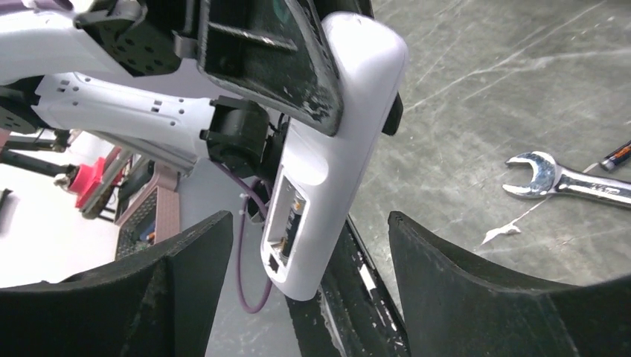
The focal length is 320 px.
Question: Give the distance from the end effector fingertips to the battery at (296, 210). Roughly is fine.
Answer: 7 millimetres.

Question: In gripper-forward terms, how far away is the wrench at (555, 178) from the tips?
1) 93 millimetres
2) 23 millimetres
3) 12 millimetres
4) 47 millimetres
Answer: 1

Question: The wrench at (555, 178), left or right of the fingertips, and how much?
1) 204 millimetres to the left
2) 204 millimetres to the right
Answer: 2

